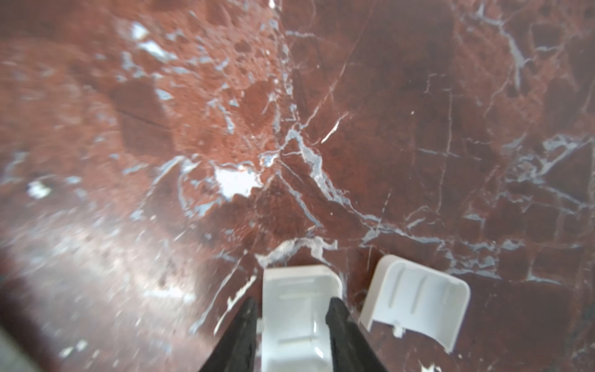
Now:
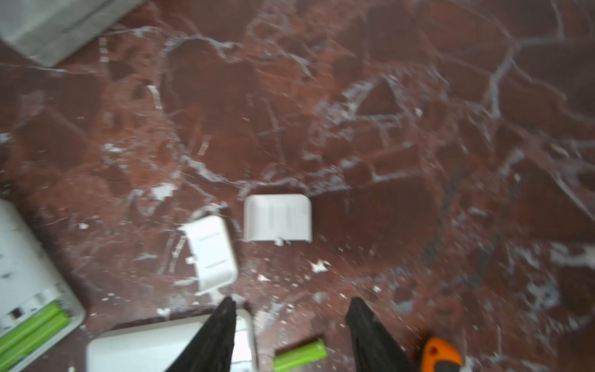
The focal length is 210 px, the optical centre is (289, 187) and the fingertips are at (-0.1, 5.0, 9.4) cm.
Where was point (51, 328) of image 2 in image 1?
out of view
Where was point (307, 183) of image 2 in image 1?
[455, 255]
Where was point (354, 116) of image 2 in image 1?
[541, 180]
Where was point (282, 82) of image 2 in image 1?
[482, 79]
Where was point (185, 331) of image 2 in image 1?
out of view
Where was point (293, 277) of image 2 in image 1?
out of view
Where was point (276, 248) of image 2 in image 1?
[387, 335]
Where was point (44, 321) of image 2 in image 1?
out of view
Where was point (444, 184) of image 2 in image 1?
[584, 309]
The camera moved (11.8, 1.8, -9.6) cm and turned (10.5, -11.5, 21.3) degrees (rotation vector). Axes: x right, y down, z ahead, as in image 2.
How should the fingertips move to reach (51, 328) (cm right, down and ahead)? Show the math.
Same point in image 1: out of view, so can't triangulate
Estimated depth ≈ 17.3 cm
Right of the camera ≈ -19.7 cm
Down from the camera ≈ 10.9 cm
Offset = (right, down, depth) - fingertips = (-19.7, 10.9, 17.3) - (-0.1, 5.0, 9.4) = (-19.6, 5.9, 7.9) cm
Between the fingers? no
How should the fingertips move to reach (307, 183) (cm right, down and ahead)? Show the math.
Same point in image 1: (455, 255)
Lens distortion: small
With the camera's turn undone = (455, 255) rotated by (-10.5, 11.5, -21.3) degrees = (579, 225)
Shift in x = 579 - 307 = 272 px
Pixels from centre = 579 - 289 = 290 px
Depth = (focal length × move right - pixels from centre × move ahead) / shift = (210 × 11.8 - 290 × (-9.6)) / 272 = (2478 - (-2784)) / 272 = 5262 / 272 = 19.3 cm
Right of the camera = (x - centre x) × depth / focal length = (307 - 289) × 19.3 / 210 = 1.7 cm
Down from the camera = (y - centre y) × depth / focal length = (183 - 187) × 19.3 / 210 = -0.4 cm
Offset = (right, down, depth) - fingertips = (1.7, -0.4, 19.3) - (-0.1, 5.0, 9.4) = (1.8, -5.4, 9.9) cm
Between the fingers? no
